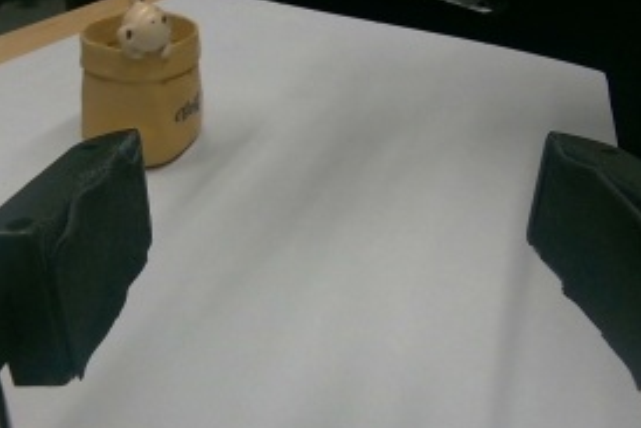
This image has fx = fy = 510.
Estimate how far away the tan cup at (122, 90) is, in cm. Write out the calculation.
Actual size ≈ 7.1 cm
Edges: (81, 92), (198, 89)
Size in pixels = √((198 - 81)² + (92 - 89)²) = 117 px
Depth = focal length · actual size / size in pixels = 510 · 7.1 / 117 = 30.9 cm
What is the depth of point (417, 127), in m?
0.407
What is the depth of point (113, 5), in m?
0.627
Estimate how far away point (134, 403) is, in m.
0.199
